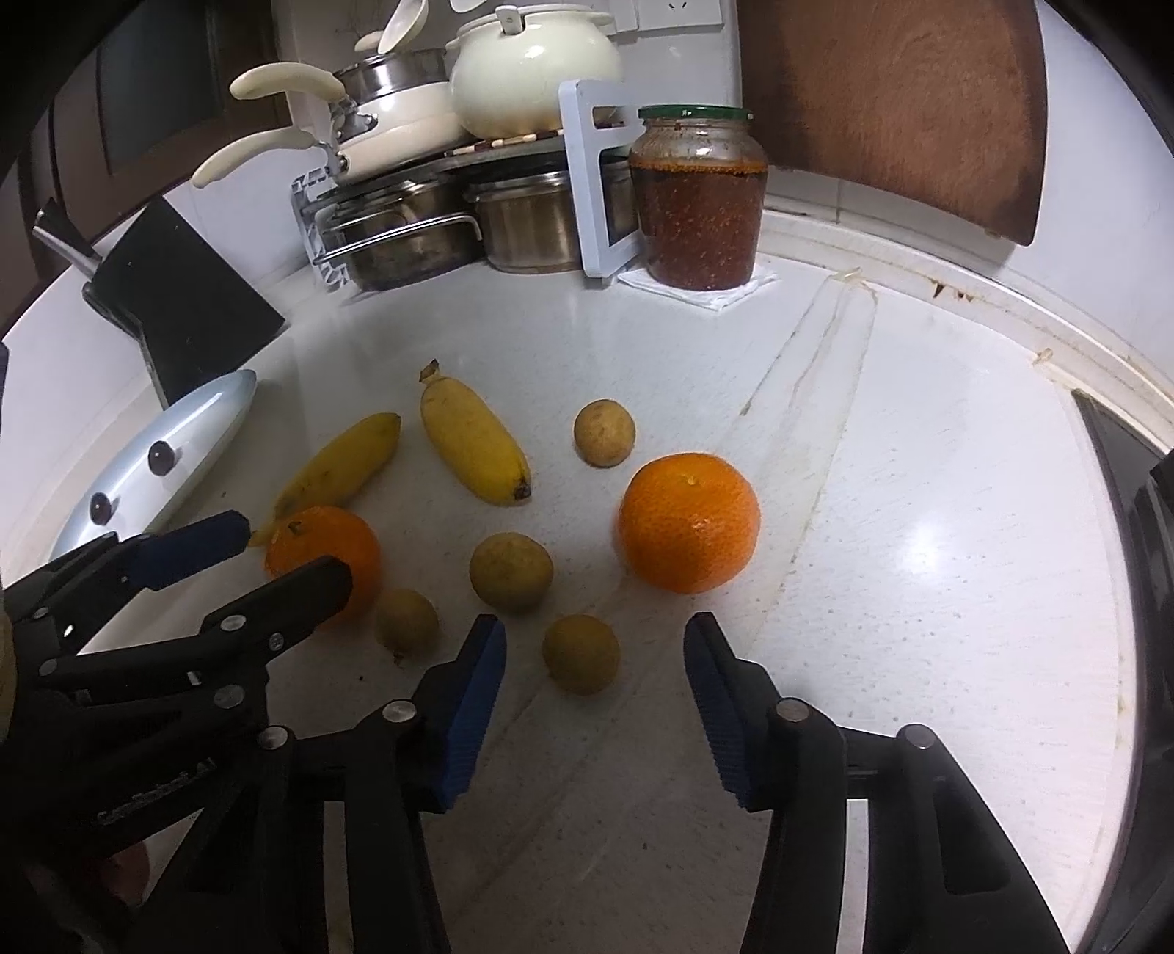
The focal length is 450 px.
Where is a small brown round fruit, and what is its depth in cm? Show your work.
Position in the image: (511, 571)
Edges: (472, 553), (547, 590)
Size in the image = √((547 - 472)² + (590 - 553)²) = 84 px
Physical size ≈ 2.8 cm
Distance = focal length × physical size / size in the image = 450 × 2.8 / 84 = 15.0 cm
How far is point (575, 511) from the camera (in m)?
0.180
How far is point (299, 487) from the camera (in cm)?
17.2
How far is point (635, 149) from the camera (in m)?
0.248
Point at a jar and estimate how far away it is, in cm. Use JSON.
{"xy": [698, 166], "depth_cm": 23.0}
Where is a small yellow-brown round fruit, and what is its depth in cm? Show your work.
Position in the image: (580, 647)
Edges: (567, 616), (597, 692)
Size in the image = √((597 - 567)² + (692 - 616)²) = 82 px
Physical size ≈ 2.4 cm
Distance = focal length × physical size / size in the image = 450 × 2.4 / 82 = 13.2 cm
